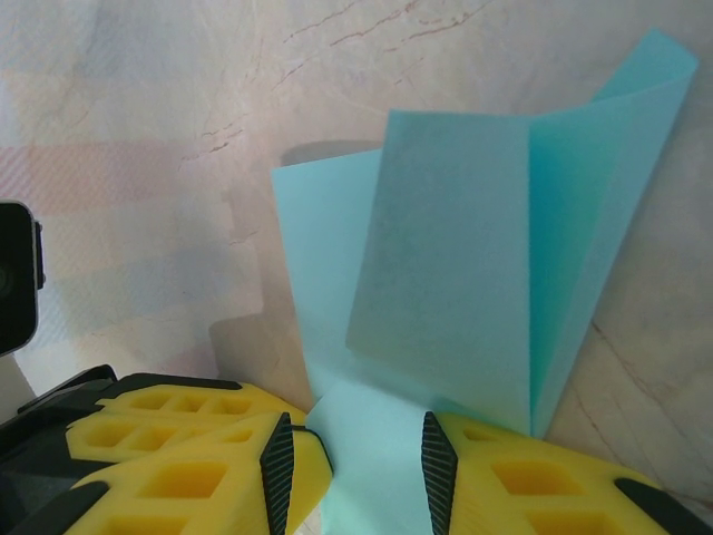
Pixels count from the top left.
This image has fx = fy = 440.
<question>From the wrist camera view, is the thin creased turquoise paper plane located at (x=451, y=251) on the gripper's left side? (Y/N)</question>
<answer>N.</answer>
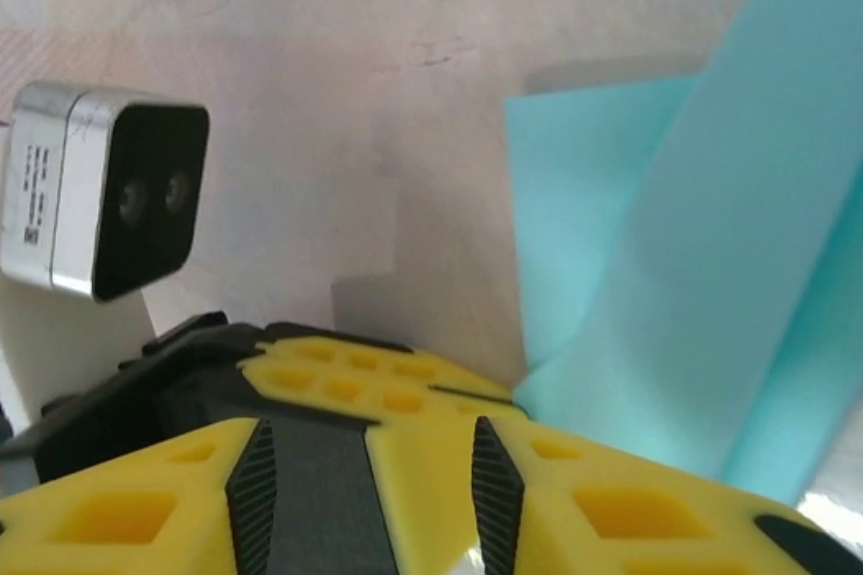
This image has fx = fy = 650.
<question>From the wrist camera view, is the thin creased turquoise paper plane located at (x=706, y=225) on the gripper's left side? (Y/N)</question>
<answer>N.</answer>
